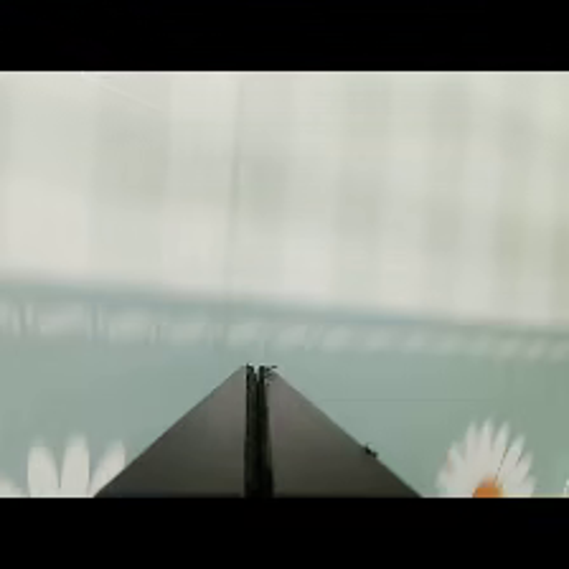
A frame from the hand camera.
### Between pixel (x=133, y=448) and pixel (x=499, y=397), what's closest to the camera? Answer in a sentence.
Of pixel (x=499, y=397) and pixel (x=133, y=448), the one nearer the lens is pixel (x=133, y=448).

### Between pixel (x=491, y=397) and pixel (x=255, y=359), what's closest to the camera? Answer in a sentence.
Of pixel (x=255, y=359) and pixel (x=491, y=397), the one nearer the lens is pixel (x=255, y=359).

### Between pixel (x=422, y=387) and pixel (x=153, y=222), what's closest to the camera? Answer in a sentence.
Of pixel (x=153, y=222) and pixel (x=422, y=387), the one nearer the lens is pixel (x=153, y=222).

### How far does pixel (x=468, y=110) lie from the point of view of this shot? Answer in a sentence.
Pixel (x=468, y=110) has a depth from the camera of 44.6 cm.

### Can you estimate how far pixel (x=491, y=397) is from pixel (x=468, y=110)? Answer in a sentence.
distance from pixel (x=468, y=110) to pixel (x=491, y=397) is roughly 21.5 cm

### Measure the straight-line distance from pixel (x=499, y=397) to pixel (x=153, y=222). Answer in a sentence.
From pixel (x=499, y=397) to pixel (x=153, y=222) it is 30.5 cm.

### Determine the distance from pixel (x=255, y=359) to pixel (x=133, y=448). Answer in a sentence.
The direct distance between pixel (x=255, y=359) and pixel (x=133, y=448) works out to 8.4 cm.

